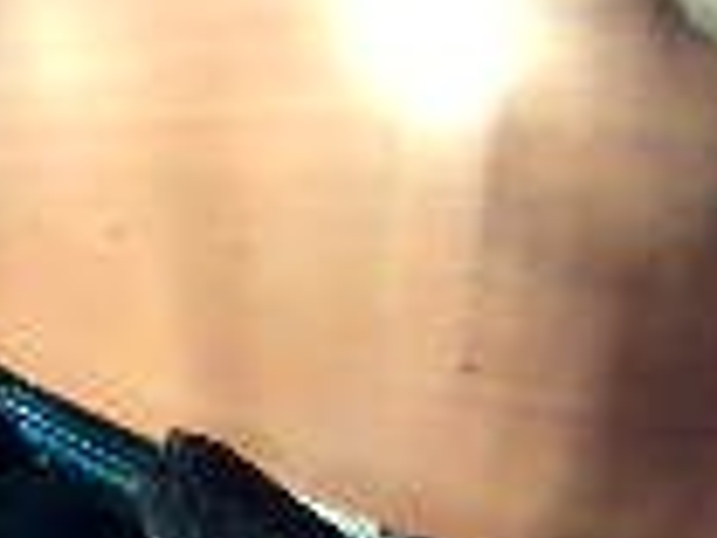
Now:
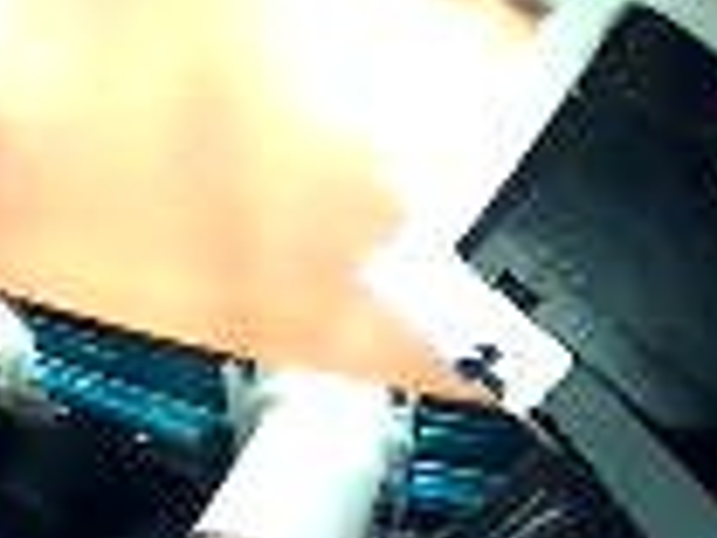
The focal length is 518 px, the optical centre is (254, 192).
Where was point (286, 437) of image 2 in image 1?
out of view
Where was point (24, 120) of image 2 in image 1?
out of view
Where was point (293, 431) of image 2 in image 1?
out of view
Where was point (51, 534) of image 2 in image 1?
out of view
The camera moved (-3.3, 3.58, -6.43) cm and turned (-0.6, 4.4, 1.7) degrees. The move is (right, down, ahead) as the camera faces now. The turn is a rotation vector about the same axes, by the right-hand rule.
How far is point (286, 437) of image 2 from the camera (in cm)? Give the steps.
Same point in image 1: out of view, so can't triangulate
Estimated depth ≈ 31.0 cm
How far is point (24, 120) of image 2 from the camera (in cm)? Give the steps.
Same point in image 1: out of view, so can't triangulate
Estimated depth ≈ 33.1 cm
